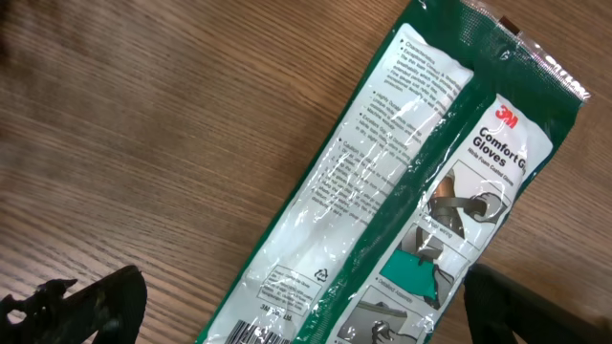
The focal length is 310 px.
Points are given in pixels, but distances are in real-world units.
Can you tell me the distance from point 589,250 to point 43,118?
0.37m

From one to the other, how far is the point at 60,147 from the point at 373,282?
0.20 meters

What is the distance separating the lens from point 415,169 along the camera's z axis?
189 mm

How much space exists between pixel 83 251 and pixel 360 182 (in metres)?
0.17

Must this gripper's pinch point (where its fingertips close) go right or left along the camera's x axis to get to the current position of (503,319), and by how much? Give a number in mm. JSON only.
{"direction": "right", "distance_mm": 49}

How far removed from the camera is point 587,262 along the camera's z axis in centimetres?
22.8

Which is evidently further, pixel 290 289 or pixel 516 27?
pixel 516 27

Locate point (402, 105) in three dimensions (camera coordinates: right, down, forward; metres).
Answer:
(0.056, -0.040, 0.183)

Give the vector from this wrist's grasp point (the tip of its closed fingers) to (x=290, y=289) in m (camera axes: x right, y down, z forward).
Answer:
(-0.009, 0.035, 0.087)

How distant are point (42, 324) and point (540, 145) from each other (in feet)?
0.83

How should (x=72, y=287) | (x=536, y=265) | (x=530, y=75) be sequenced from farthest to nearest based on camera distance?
(x=536, y=265), (x=530, y=75), (x=72, y=287)

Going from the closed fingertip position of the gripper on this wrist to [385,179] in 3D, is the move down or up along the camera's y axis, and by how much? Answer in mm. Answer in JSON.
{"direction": "up", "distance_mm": 30}

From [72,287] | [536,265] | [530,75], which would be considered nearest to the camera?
[72,287]

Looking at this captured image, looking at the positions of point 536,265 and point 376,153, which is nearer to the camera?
point 376,153

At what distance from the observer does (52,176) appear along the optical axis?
17.1 cm

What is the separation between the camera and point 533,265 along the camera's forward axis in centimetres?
22.2

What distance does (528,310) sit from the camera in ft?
0.23

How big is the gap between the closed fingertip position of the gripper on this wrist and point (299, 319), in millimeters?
105

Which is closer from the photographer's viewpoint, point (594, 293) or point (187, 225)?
point (187, 225)

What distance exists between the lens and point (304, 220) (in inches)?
7.13

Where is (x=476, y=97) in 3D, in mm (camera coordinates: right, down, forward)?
(103, -46, 187)

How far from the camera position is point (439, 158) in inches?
7.46

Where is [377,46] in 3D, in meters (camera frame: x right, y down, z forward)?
(0.043, -0.078, 0.191)

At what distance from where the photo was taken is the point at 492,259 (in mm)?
216

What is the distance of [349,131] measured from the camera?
181 millimetres

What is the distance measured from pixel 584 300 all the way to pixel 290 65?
0.28 m

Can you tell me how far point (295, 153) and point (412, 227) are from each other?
8.6 cm
